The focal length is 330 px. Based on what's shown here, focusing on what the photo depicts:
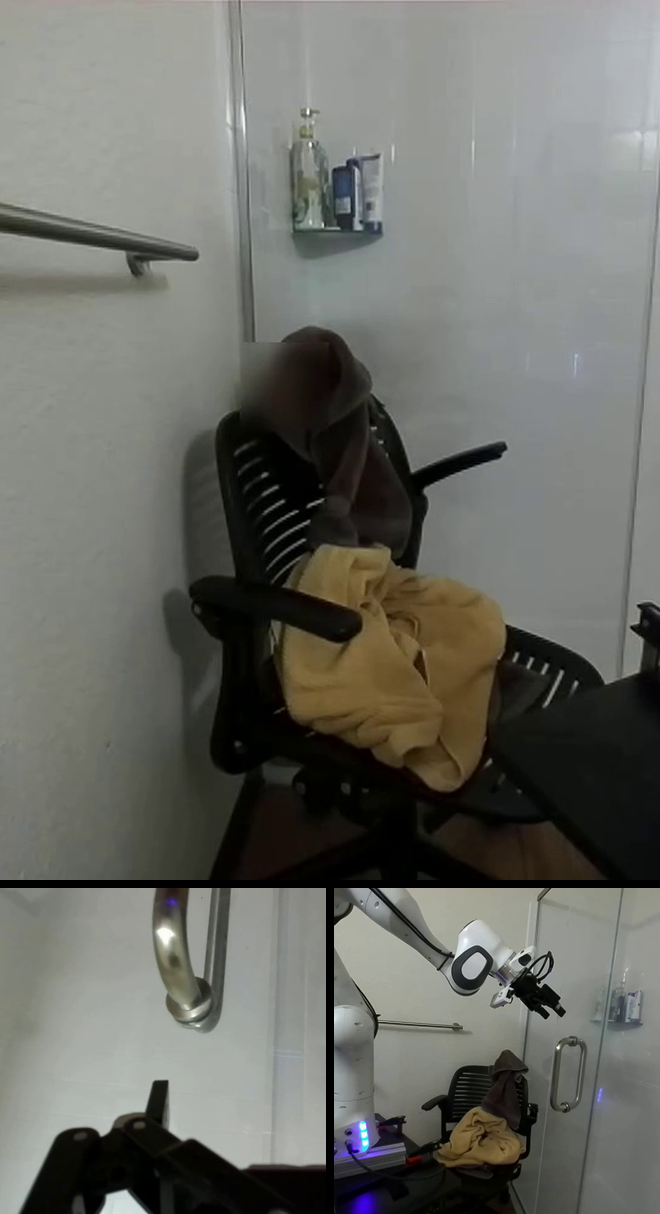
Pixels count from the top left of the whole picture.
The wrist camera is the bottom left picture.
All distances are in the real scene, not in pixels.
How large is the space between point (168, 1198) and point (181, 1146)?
0.054 feet

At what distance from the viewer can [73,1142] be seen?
0.349ft

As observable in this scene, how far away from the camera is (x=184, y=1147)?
0.314 ft

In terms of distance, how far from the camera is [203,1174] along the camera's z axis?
0.276ft

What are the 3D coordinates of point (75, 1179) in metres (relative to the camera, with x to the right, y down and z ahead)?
(-0.023, 0.034, 0.092)

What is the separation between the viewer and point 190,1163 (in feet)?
0.291

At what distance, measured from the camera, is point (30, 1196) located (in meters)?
0.088

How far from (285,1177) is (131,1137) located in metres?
0.049

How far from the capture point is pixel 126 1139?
0.366ft

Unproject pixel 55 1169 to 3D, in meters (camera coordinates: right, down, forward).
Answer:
(-0.030, 0.033, 0.096)

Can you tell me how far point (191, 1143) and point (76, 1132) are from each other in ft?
0.126

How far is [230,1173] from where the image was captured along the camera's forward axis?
0.084 metres

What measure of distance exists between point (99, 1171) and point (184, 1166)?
0.037 metres

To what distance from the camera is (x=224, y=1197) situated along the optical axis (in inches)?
2.99
